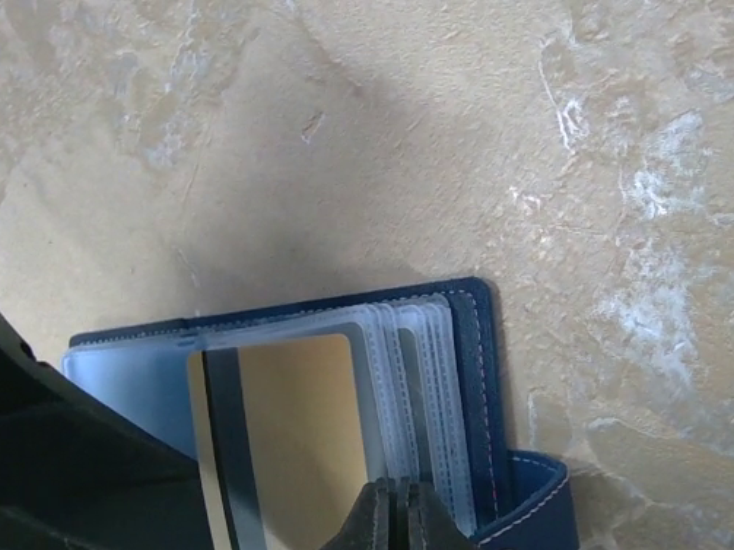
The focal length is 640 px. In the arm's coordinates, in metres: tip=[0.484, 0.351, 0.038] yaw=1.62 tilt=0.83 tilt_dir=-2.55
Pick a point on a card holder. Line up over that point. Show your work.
Card holder: pixel (126, 361)
Spot straight below the gripper: (415, 459)
Gap right in the image ≈ -0.111 m
Gap up in the image ≈ 0.016 m
Image right, in the arm's axes = (cos(yaw), sin(yaw)) = (cos(1.62), sin(1.62)) = (-0.049, 0.999)
Image up, in the arm's axes = (-sin(yaw), cos(yaw)) = (-0.999, -0.049)
Move = gap right × image right + gap up × image up = -0.111 × (-0.049, 0.999) + 0.016 × (-0.999, -0.049) = (-0.011, -0.112) m
Target = tip + move = (0.484, 0.351) + (-0.011, -0.112) = (0.473, 0.239) m
Length of the move = √((-0.011)² + (-0.112)²) = 0.113 m
Lined up before the move (within 0.02 m)? 0.113 ≥ 0.02, so no
